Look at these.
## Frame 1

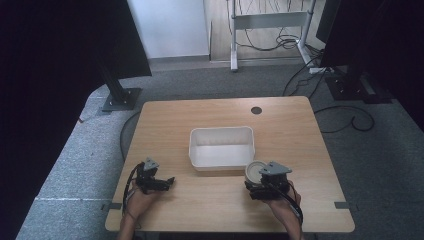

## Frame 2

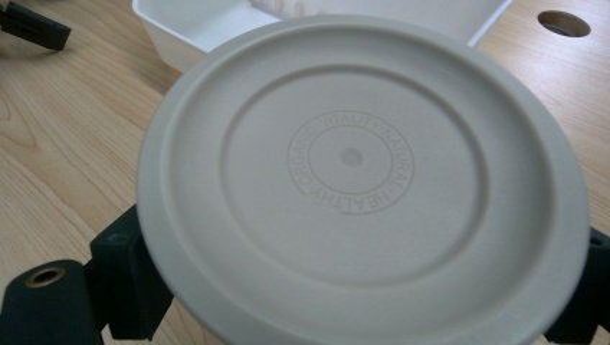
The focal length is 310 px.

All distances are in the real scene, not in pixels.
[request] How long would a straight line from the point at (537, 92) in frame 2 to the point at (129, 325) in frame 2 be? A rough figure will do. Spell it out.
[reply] Thirty-two centimetres.
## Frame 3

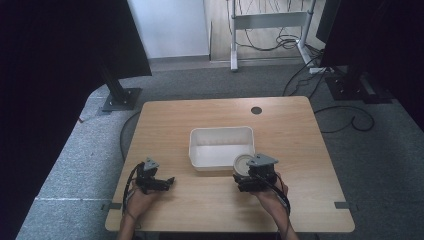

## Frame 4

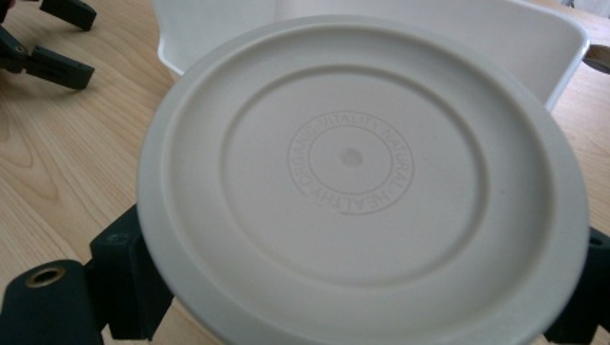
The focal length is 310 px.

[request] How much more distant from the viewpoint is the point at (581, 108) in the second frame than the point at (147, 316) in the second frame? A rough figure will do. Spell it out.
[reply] Eighteen centimetres.
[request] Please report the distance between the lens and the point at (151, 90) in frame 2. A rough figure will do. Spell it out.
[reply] Twenty-five centimetres.
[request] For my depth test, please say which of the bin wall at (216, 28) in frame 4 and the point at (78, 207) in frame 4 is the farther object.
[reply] The bin wall at (216, 28) in frame 4.
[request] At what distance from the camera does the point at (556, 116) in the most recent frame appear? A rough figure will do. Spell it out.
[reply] Twenty-six centimetres.
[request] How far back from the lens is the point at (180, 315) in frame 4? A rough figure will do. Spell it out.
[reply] Seventeen centimetres.
